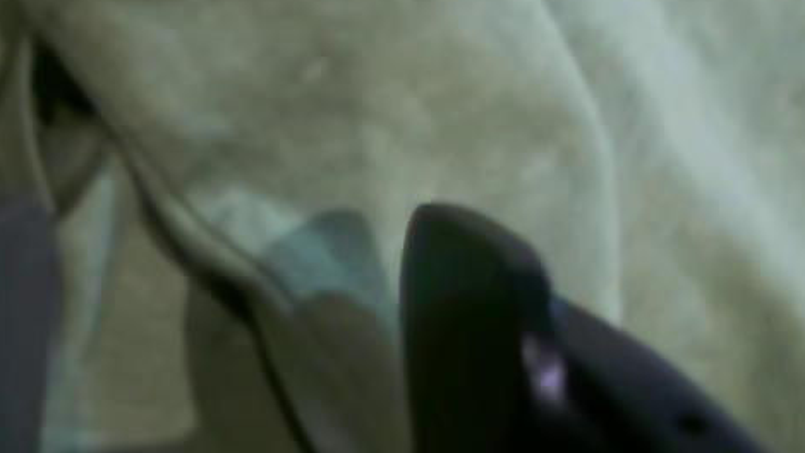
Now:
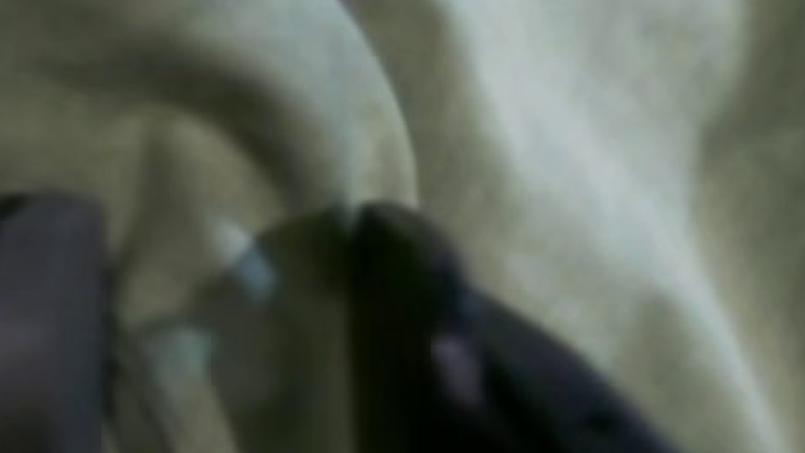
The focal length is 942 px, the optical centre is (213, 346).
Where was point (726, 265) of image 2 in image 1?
out of view
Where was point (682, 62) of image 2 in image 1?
out of view
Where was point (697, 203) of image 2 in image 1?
out of view
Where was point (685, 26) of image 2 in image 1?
out of view
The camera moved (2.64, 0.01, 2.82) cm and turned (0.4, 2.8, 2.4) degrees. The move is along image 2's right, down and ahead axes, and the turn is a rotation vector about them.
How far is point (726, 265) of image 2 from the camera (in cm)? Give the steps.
Match in image 1: out of view, so can't triangulate
Depth by eye ≈ 13.1 cm
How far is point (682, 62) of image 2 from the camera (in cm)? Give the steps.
Match in image 1: out of view, so can't triangulate
Depth by eye ≈ 12.8 cm
